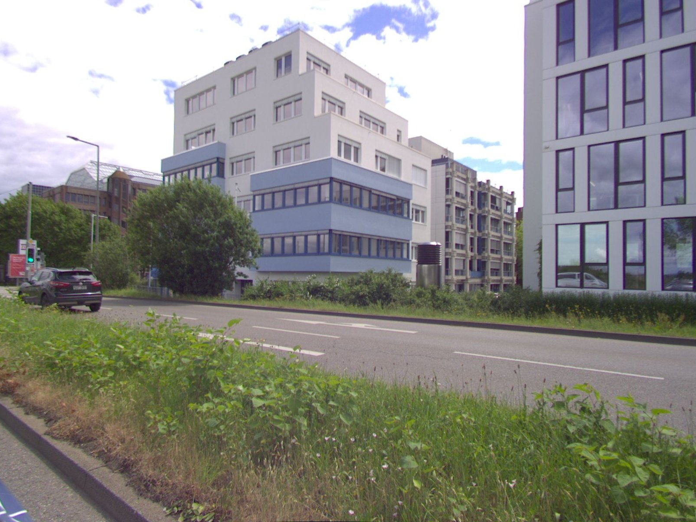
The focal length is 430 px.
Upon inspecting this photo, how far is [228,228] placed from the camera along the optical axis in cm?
2039

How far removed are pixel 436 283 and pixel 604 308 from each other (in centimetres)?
777

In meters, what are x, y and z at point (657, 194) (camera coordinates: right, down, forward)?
(13.04, -2.75, 19.01)

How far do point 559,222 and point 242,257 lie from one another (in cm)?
1542

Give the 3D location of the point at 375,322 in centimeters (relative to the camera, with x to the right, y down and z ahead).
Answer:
(76, 171, 1245)

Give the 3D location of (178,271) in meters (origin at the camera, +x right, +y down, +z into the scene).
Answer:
(-8.07, 0.49, 20.26)

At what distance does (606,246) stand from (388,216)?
61.1ft

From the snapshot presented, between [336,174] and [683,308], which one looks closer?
[683,308]

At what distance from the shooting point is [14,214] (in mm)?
63517

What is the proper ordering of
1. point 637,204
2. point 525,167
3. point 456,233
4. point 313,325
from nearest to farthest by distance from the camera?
point 313,325, point 637,204, point 525,167, point 456,233

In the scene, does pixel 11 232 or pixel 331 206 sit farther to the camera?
pixel 11 232

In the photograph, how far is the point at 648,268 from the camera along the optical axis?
1914 cm

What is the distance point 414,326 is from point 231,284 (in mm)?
11914

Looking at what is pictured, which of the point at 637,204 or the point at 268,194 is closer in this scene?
the point at 637,204

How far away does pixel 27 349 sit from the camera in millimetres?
5815

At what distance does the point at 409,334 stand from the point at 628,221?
588 inches

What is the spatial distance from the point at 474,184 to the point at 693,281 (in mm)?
51915

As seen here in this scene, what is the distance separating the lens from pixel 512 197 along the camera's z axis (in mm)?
79081

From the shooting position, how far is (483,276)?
69.3 meters

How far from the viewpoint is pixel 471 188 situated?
68.7 m

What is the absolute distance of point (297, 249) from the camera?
33.4m

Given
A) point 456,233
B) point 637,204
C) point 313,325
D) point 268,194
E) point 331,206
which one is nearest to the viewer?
point 313,325

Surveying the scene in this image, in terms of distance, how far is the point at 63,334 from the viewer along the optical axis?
6254 mm
